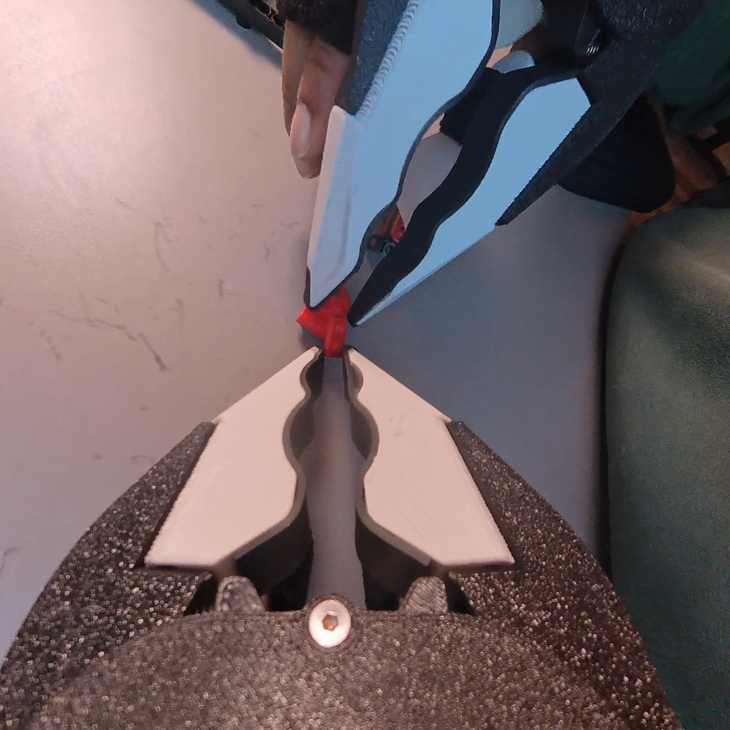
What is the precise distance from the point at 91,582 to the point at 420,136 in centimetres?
13.3

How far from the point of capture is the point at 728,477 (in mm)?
185

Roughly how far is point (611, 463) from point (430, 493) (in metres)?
0.19

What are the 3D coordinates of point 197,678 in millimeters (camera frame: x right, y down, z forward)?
(-21, 40, 42)

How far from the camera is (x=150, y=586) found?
0.181ft

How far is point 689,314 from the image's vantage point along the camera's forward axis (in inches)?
9.13

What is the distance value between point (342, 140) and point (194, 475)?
0.10 metres

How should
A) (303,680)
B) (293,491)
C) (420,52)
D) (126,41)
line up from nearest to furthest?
(303,680), (293,491), (420,52), (126,41)

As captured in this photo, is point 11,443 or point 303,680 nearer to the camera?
point 303,680

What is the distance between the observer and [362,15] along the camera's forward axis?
0.09m

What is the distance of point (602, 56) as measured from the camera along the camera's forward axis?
0.381ft

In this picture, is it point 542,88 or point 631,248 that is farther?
point 631,248

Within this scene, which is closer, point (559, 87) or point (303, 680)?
point (303, 680)

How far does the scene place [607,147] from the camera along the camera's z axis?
29.9 centimetres

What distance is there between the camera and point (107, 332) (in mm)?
122

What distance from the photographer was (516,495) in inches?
3.04

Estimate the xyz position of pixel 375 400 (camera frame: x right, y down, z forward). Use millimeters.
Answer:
(2, 11, 106)

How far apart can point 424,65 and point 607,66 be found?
0.06 m

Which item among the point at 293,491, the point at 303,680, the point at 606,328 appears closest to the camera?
the point at 303,680

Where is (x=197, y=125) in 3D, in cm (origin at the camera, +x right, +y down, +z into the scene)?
(-7.3, -10.1, 16.1)

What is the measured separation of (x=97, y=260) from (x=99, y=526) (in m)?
0.10

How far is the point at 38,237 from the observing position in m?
0.12

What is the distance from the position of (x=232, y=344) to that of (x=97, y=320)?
0.05 m
